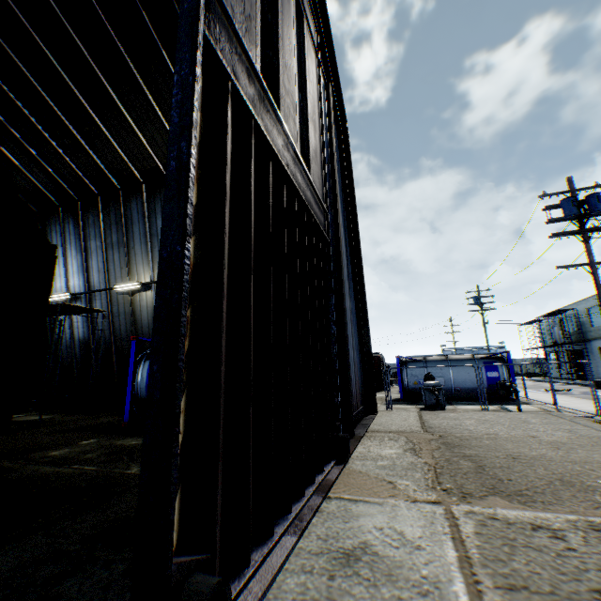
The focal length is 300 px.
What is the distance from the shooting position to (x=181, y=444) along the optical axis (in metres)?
1.92

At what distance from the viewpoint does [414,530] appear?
3045mm

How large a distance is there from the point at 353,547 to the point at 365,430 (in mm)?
5400

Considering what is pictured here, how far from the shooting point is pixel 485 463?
5.07 meters

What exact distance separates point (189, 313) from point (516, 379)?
200 feet

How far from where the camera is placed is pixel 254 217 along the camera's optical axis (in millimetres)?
3381

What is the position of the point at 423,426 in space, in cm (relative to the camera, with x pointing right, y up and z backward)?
(343, -354, -842)

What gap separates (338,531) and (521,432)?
21.8ft

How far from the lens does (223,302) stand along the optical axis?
94.7 inches

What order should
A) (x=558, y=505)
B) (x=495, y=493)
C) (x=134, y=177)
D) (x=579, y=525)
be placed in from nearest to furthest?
(x=579, y=525) → (x=558, y=505) → (x=495, y=493) → (x=134, y=177)

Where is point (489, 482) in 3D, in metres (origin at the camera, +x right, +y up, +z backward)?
(2.67, -2.56, -4.24)

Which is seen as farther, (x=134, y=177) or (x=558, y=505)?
(x=134, y=177)

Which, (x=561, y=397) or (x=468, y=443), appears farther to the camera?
(x=561, y=397)

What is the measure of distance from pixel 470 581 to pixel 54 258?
313 inches

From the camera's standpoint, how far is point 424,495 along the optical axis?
12.7 feet

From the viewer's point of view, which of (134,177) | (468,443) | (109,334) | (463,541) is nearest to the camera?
(463,541)

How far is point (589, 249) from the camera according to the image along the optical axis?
12.2 m

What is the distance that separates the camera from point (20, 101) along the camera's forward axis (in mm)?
12555

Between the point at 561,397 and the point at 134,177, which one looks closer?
the point at 134,177

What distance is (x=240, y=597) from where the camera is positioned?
2.13m

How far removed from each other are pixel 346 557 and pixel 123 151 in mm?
16613

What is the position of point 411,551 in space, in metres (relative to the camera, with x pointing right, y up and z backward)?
(0.99, -2.24, -2.69)

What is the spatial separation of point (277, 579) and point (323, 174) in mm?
7005
